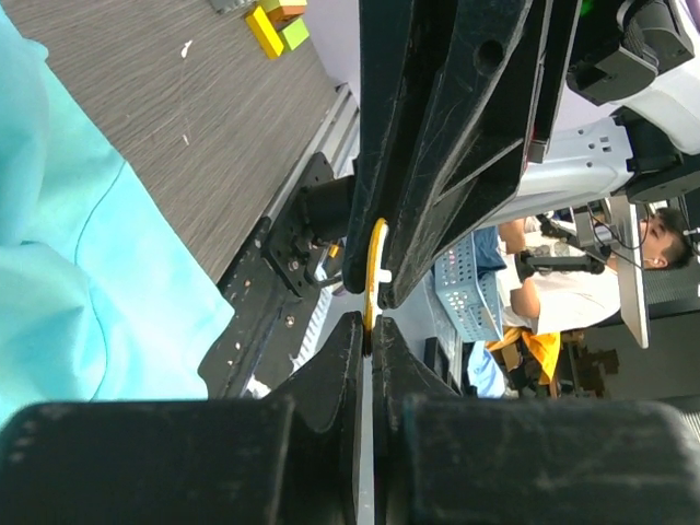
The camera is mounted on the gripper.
How much distance separates the camera from the point at (661, 331)?
Options: 163.2 cm | 269.7 cm | 445.7 cm
=> 445.7 cm
How far is the point at (292, 368) from the point at (55, 88)?
Options: 56.7 cm | 114.0 cm | 28.2 cm
=> 28.2 cm
Estimate how far from the lens the point at (632, 167) is.
Options: 28.4 cm | 42.5 cm
=> 42.5 cm
